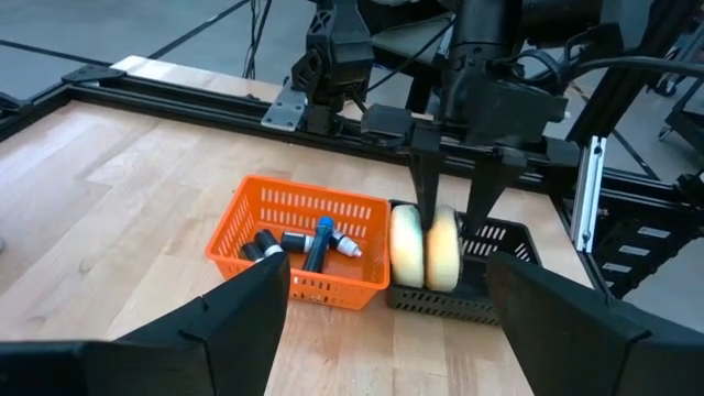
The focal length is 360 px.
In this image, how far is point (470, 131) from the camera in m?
0.26

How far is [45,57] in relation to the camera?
2232mm

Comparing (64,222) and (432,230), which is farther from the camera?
(64,222)

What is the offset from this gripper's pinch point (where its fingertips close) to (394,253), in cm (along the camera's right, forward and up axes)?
(2.4, 20.4, -2.7)

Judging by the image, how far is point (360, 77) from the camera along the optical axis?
18.47 inches

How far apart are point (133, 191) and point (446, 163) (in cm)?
40.6

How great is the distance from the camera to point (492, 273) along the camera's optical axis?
0.345 ft

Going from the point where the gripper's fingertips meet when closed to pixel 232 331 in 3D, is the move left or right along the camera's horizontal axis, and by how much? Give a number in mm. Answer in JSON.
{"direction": "left", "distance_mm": 34}

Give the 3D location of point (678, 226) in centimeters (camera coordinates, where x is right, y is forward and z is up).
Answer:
(49.4, 53.9, -3.8)

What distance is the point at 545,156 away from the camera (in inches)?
11.58

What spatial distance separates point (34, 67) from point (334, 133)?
258.2 centimetres

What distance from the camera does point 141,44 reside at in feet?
8.56

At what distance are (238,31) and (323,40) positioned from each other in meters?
3.14

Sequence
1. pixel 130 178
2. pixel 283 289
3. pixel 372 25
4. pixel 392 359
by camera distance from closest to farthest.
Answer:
pixel 283 289, pixel 392 359, pixel 130 178, pixel 372 25

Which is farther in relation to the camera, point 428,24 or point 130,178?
point 428,24

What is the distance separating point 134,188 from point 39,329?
17.2 cm

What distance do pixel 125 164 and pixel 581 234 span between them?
583mm

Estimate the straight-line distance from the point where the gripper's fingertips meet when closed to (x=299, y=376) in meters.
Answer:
0.22

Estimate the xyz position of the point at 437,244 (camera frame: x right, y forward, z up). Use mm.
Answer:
(72, 313, -38)

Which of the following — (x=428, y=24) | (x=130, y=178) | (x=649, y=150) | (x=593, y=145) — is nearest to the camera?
(x=130, y=178)

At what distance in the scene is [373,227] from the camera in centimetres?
38.3

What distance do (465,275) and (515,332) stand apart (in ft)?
1.01

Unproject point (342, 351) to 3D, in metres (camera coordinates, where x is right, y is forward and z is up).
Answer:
(-0.010, 0.303, -0.128)

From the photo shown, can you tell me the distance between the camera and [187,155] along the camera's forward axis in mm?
461

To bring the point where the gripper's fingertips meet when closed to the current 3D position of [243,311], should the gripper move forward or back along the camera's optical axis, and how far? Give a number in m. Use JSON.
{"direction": "back", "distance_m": 0.037}

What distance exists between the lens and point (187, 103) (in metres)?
0.53
